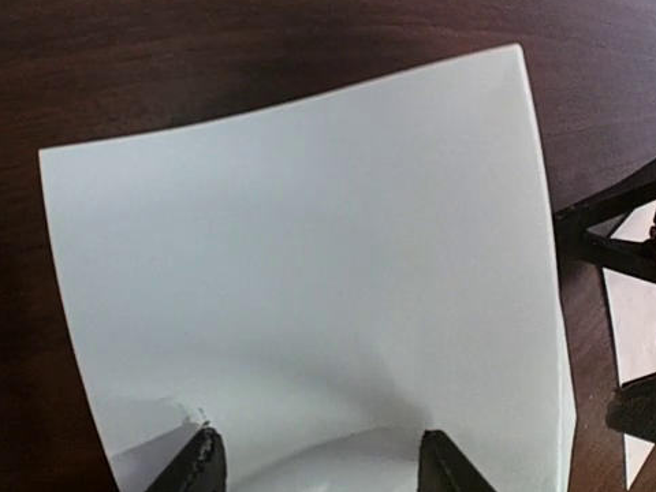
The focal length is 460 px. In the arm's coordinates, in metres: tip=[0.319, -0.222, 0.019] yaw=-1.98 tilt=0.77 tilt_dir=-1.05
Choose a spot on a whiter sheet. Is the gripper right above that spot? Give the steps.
Whiter sheet: pixel (319, 275)
Spot straight below the gripper: (285, 432)
Error right in the image ≈ 0.008 m
Error up in the image ≈ 0.040 m
Image right, in the arm's axes = (cos(yaw), sin(yaw)) = (cos(-1.98), sin(-1.98)) = (-0.398, -0.917)
Image up, in the arm's axes = (-sin(yaw), cos(yaw)) = (0.917, -0.398)
Move = error right * image right + error up * image up = 0.008 * (-0.398, -0.917) + 0.040 * (0.917, -0.398) = (0.033, -0.023) m
Goal = tip + move = (0.319, -0.222) + (0.033, -0.023) = (0.352, -0.245) m
Length of the move = sqrt(0.033^2 + (-0.023)^2) = 0.040 m
Lined up (within 0.02 m)? 0.040 >= 0.02, so no
